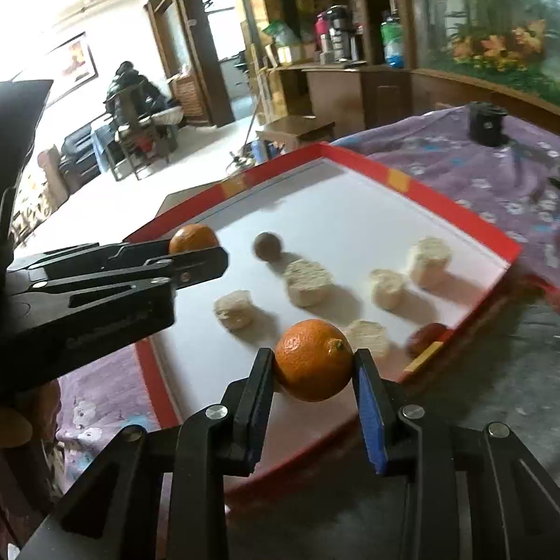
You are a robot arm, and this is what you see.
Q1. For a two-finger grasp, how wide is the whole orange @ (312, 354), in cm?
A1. 3.0

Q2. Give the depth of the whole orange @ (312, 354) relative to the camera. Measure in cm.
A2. 10.6

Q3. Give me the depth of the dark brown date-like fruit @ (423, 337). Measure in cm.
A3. 15.6

